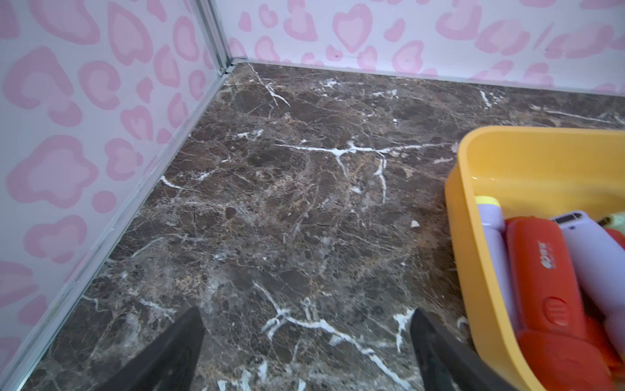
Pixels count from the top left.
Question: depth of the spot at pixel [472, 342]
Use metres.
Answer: The depth is 0.208 m.

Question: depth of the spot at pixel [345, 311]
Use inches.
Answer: 9.0 in or so.

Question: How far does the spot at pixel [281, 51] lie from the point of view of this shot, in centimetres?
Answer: Its depth is about 48.2 cm.

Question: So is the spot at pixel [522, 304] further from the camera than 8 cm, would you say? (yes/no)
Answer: Yes

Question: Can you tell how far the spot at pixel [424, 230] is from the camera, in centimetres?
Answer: That's 26.6 cm.

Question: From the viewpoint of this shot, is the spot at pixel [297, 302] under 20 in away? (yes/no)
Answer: Yes

